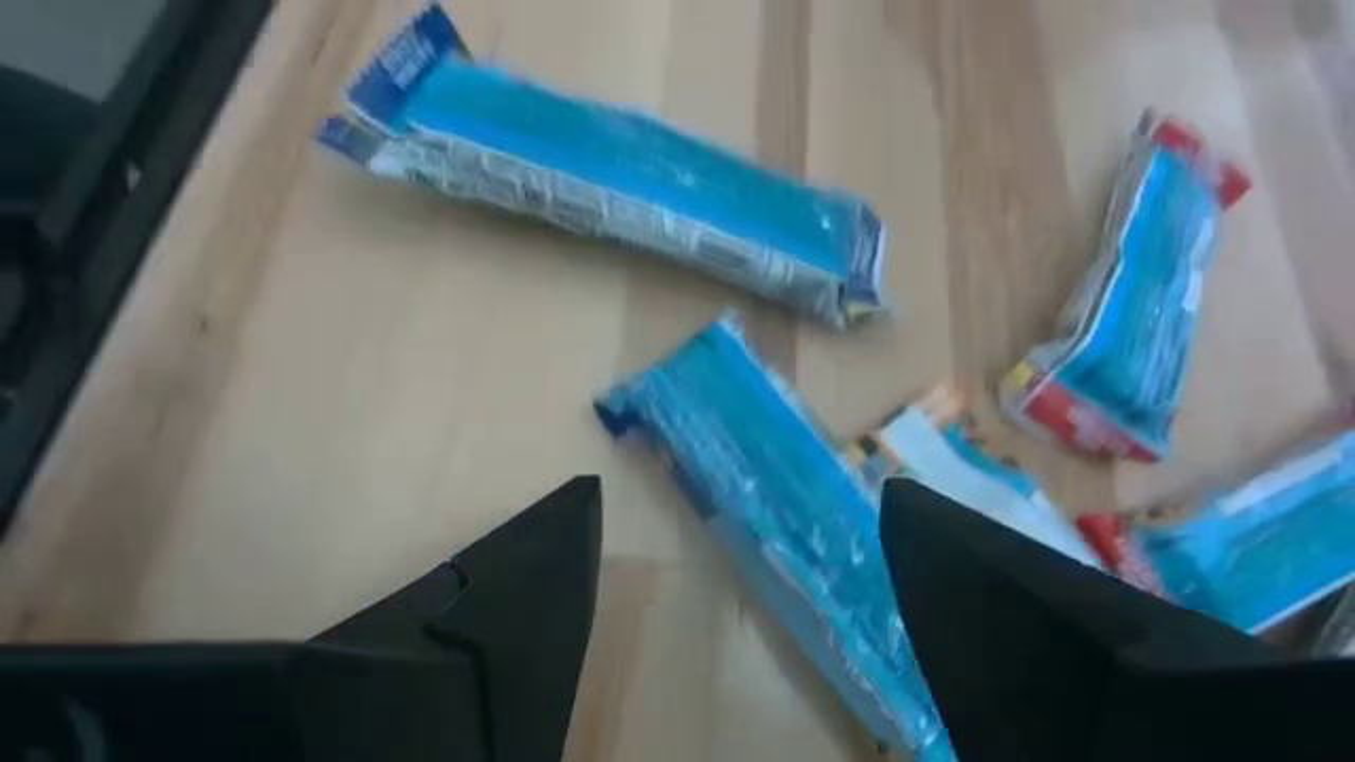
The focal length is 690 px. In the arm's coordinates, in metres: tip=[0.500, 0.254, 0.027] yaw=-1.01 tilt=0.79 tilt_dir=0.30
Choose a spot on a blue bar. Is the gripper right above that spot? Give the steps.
Blue bar: at (773, 528)
Where the gripper would land: (707, 528)
Offset right in the image ≈ 0.012 m
Offset up in the image ≈ 0.000 m
Image right, in the arm's axes = (cos(yaw), sin(yaw)) = (cos(-1.01), sin(-1.01)) = (0.532, -0.847)
Image up, in the arm's axes = (-sin(yaw), cos(yaw)) = (0.847, 0.532)
Move = offset right × image right + offset up × image up = 0.012 × (0.532, -0.847) + 0.000 × (0.847, 0.532) = (0.006, -0.010) m
Target = tip + move = (0.500, 0.254) + (0.006, -0.010) = (0.506, 0.244) m
Length of the move = √(0.006² + (-0.010)²) = 0.012 m
Lined up (within 0.02 m)? 0.012 < 0.02, so yes
